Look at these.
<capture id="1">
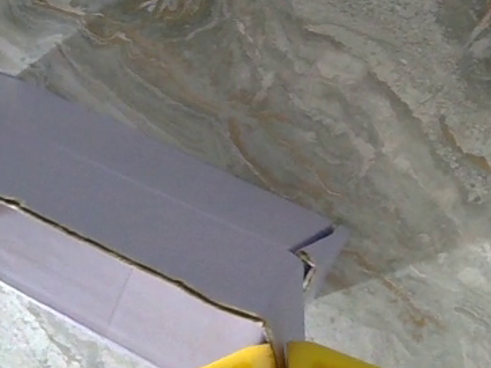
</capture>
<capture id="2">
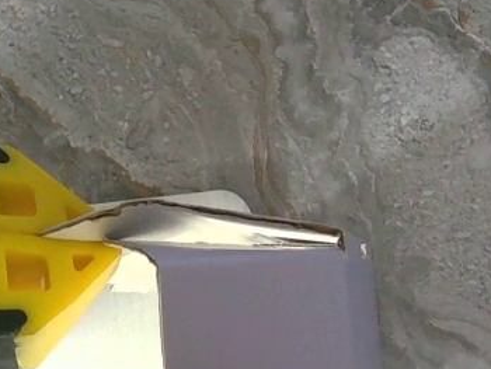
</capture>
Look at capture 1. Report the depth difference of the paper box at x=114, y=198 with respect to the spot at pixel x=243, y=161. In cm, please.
-14.6 centimetres

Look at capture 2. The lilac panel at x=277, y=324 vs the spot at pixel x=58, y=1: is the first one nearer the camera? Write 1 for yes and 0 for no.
1

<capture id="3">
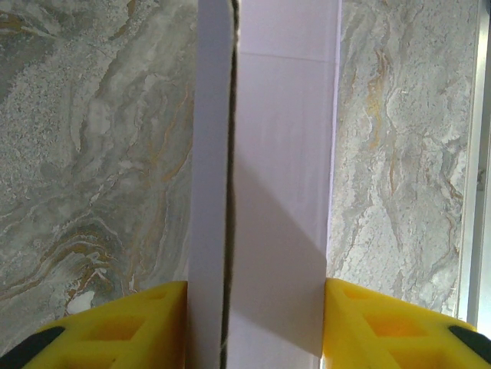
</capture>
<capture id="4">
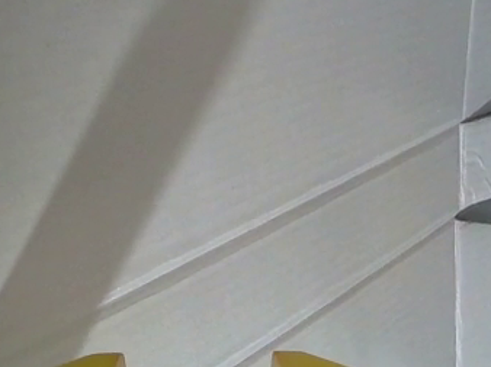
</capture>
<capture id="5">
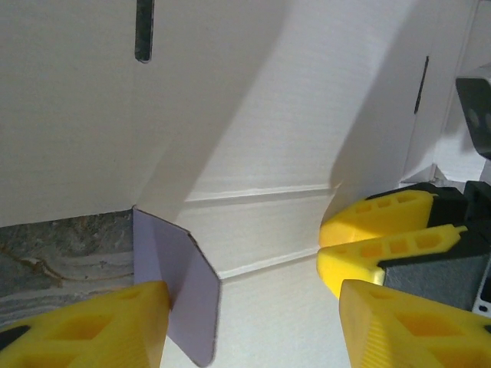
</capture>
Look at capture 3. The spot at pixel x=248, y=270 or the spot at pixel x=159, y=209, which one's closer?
the spot at pixel x=248, y=270

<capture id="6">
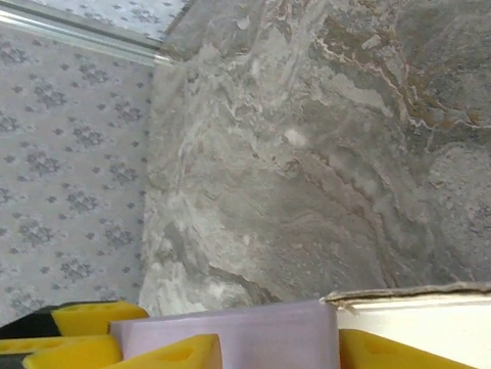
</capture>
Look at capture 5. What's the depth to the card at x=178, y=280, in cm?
9.0 centimetres

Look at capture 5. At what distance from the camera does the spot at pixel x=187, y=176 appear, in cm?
12.3 centimetres

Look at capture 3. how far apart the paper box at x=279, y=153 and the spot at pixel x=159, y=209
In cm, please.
15.8 centimetres

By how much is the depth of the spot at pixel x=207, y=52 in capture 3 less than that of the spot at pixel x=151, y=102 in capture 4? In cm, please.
5.5 centimetres

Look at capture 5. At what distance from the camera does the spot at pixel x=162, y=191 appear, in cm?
11.8 centimetres

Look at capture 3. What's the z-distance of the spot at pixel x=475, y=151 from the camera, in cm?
24.7 centimetres

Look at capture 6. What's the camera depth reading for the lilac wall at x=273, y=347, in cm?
8.7 centimetres

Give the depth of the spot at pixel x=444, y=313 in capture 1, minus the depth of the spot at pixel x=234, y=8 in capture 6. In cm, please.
-22.4 centimetres

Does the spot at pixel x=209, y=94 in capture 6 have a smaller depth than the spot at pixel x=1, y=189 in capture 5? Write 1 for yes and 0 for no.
0

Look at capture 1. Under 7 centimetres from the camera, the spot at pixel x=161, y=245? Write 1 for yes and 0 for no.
0

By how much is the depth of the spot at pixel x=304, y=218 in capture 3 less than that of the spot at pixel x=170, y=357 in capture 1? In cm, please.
4.1 centimetres

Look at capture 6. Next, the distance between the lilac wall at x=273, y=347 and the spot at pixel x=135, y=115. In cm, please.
73.0 centimetres

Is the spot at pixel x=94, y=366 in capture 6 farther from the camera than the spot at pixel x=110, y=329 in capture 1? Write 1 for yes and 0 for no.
1

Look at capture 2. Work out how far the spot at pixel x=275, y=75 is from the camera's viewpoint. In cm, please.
26.1 centimetres

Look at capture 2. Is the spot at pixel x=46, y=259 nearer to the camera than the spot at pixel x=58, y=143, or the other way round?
the spot at pixel x=46, y=259

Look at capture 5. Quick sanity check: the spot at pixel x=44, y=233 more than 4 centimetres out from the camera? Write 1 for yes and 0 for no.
1

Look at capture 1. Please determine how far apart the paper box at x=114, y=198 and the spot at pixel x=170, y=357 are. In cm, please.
3.9 centimetres

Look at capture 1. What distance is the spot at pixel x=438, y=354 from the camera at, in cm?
24.4 centimetres

